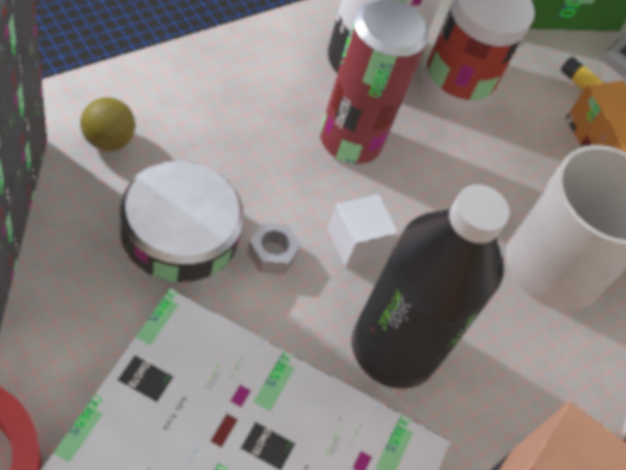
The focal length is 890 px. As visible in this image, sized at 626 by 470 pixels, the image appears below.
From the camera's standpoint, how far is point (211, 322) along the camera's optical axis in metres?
0.60

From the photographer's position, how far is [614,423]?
63.4 cm

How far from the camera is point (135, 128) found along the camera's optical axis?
665mm

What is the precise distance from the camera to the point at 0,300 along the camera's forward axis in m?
0.57

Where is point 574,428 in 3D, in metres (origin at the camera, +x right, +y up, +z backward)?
(0.123, -0.091, -0.415)

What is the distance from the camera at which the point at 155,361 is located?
57.6 centimetres

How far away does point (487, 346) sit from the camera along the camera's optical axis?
2.124 feet

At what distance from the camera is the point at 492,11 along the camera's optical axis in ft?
2.23

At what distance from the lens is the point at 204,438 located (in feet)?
1.82

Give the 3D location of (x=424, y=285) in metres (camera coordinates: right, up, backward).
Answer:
(0.064, -0.029, -0.511)
